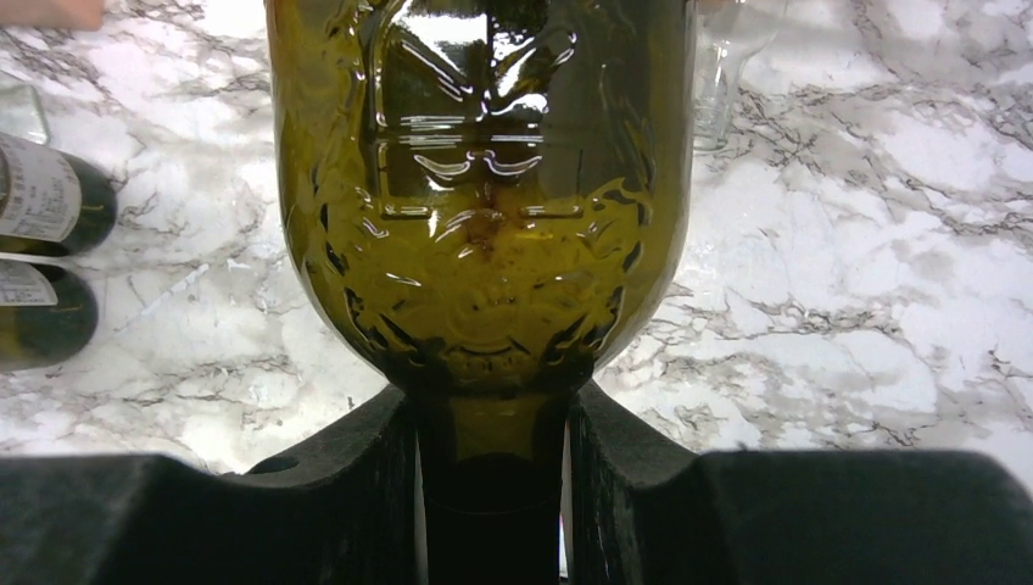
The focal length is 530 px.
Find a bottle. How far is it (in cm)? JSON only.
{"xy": [59, 206], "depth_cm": 32.9}
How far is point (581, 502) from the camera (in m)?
0.086
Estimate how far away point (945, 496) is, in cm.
3.2
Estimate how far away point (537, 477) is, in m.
0.098
